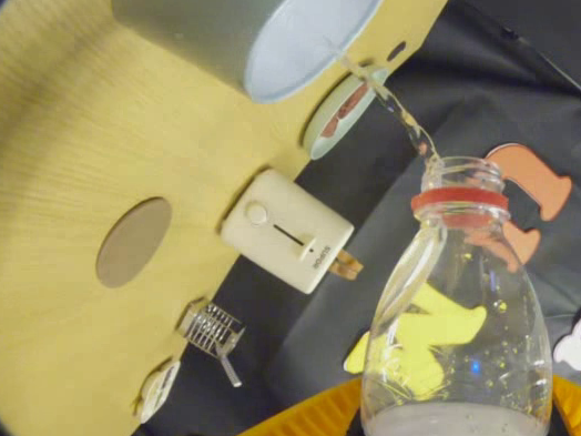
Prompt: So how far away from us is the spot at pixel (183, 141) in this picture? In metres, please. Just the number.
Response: 0.287

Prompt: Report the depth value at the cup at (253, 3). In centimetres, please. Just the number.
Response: 8.2

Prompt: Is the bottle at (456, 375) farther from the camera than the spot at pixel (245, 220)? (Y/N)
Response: N

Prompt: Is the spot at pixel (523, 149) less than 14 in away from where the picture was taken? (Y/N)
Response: N

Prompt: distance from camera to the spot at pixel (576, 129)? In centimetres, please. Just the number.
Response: 79.7

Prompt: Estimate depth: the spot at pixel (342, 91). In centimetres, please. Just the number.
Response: 50.6

